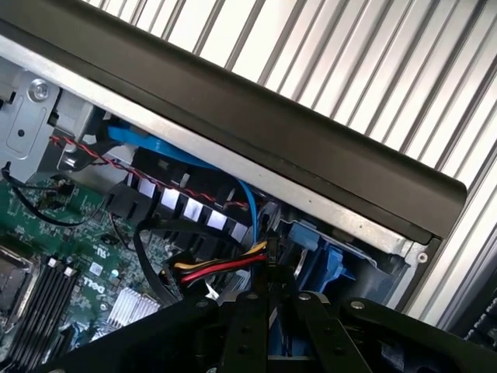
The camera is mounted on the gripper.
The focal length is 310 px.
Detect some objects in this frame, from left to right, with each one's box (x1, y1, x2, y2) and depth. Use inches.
1. green circuit board: [0, 182, 168, 344]; 13.2 in
2. black cable: [2, 163, 106, 228]; 12.9 in
3. black cable: [7, 177, 59, 192]; 11.9 in
4. black memory slot: [8, 265, 77, 372]; 13.5 in
5. red twisted wire: [50, 135, 248, 208]; 7.7 in
6. silver heatsink: [107, 288, 159, 329]; 12.8 in
7. blue flat cable: [108, 126, 258, 245]; 7.2 in
8. black cable: [148, 219, 245, 257]; 9.5 in

